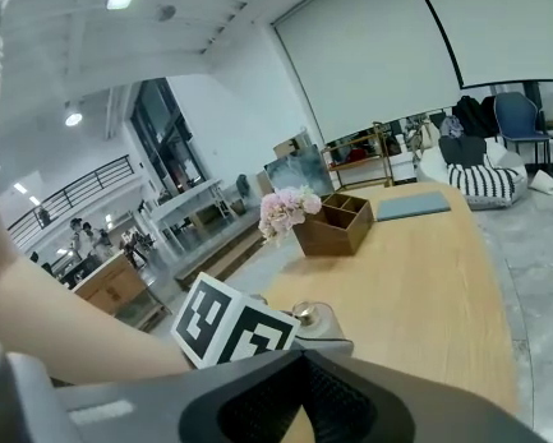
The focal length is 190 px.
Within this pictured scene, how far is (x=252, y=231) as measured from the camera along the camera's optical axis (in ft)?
7.89

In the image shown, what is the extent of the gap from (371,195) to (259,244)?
151.3 cm

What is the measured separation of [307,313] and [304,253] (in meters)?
0.33

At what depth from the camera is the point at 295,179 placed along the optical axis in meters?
2.08

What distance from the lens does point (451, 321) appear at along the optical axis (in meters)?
0.17

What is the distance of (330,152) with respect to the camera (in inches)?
90.28

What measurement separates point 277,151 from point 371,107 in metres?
1.26

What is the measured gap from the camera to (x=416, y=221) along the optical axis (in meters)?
0.43

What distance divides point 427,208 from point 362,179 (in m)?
1.77

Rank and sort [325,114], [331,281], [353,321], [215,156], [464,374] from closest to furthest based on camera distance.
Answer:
[464,374]
[353,321]
[331,281]
[325,114]
[215,156]

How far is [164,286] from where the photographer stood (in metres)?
1.97

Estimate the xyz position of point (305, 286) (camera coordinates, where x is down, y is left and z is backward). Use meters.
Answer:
(0.144, -0.064, -0.407)

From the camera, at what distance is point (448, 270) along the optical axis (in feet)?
0.82

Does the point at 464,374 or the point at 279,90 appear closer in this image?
the point at 464,374

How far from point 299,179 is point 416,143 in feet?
4.06

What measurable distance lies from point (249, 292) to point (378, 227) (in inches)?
43.56

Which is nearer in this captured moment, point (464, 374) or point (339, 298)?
point (464, 374)

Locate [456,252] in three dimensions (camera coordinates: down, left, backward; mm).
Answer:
(45, -341, -272)

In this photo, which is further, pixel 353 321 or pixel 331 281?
pixel 331 281

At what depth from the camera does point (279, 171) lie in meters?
2.16

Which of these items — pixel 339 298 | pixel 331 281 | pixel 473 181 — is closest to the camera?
pixel 339 298

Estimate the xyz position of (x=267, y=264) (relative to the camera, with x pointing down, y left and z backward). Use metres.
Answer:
(0.368, 0.081, -1.623)

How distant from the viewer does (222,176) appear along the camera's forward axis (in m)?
3.56
